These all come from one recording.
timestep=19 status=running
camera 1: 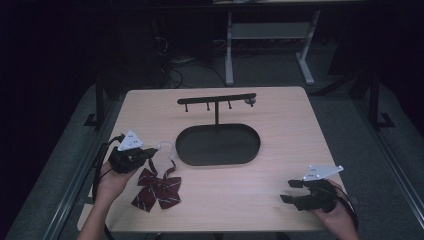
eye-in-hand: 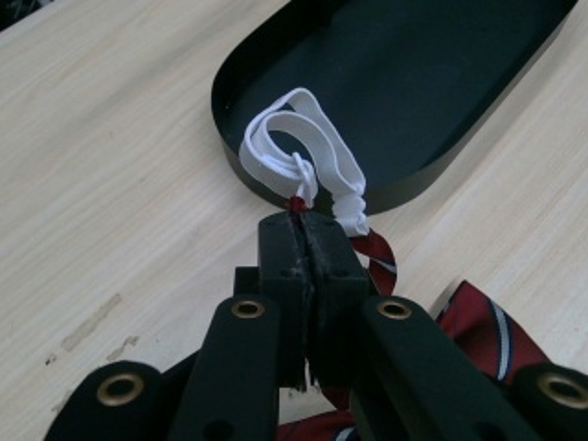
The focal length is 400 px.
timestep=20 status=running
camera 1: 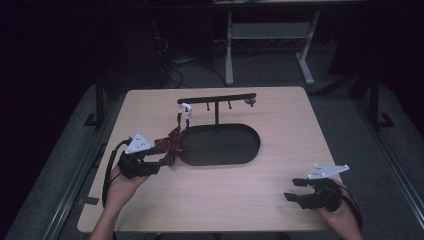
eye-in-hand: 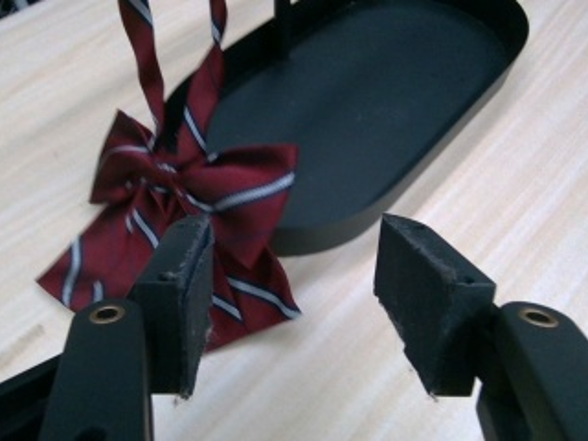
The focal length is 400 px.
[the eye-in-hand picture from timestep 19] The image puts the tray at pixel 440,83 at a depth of 27.5 centimetres.
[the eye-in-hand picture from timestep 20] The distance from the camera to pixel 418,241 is 8.9 centimetres.
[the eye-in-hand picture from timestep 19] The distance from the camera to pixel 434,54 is 28.9 centimetres.
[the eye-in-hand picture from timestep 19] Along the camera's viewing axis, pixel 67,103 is 29.4 centimetres out.
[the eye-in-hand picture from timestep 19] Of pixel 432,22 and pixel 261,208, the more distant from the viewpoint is pixel 432,22.
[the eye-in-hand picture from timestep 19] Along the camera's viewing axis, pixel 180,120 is 27.6 centimetres out.
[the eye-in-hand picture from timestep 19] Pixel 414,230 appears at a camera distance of 22.4 centimetres.
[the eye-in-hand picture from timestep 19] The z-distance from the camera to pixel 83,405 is 5.1 centimetres.
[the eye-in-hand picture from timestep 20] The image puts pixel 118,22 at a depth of 35.0 centimetres.
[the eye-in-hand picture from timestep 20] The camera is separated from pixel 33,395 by 5.9 centimetres.
